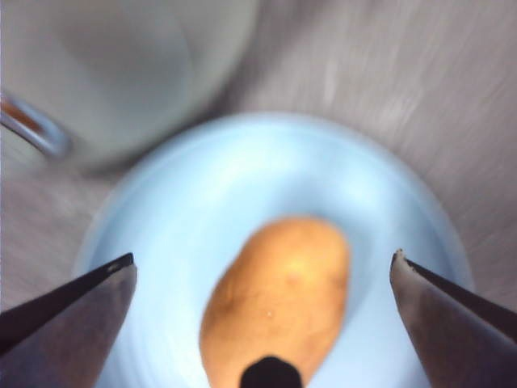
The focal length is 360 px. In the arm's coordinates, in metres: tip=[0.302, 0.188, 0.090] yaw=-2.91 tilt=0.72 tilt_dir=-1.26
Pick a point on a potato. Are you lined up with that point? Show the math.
Potato: at (277, 302)
Where the gripper would land if it went straight down: (267, 270)
Error right in the image ≈ 0.004 m
Error up in the image ≈ -0.013 m
Image right, in the arm's axes = (cos(yaw), sin(yaw)) = (cos(-2.91), sin(-2.91)) = (-0.973, -0.230)
Image up, in the arm's axes = (-sin(yaw), cos(yaw)) = (0.230, -0.973)
Move = error right × image right + error up × image up = 0.004 × (-0.973, -0.230) + (-0.013) × (0.230, -0.973) = (-0.007, 0.012) m
New position = tip + move = (0.302, 0.188) + (-0.007, 0.012) = (0.295, 0.200) m
Distance to move = √((-0.007)² + 0.012²) = 0.014 m
Lined up (within 0.02 m)? 0.014 < 0.02, so yes
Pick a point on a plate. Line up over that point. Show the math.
Plate: at (237, 173)
Where the gripper would land if it went straight down: (267, 270)
Error right in the image ≈ -0.021 m
Error up in the image ≈ 0.064 m
Image right, in the arm's axes = (cos(yaw), sin(yaw)) = (cos(-2.91), sin(-2.91)) = (-0.973, -0.230)
Image up, in the arm's axes = (-sin(yaw), cos(yaw)) = (0.230, -0.973)
Move = error right × image right + error up × image up = -0.021 × (-0.973, -0.230) + 0.064 × (0.230, -0.973) = (0.035, -0.057) m
New position = tip + move = (0.302, 0.188) + (0.035, -0.057) = (0.337, 0.131) m
Distance to move = √(0.035² + (-0.057)²) = 0.067 m
Lined up before the move (within 0.02 m)? 0.067 ≥ 0.02, so no
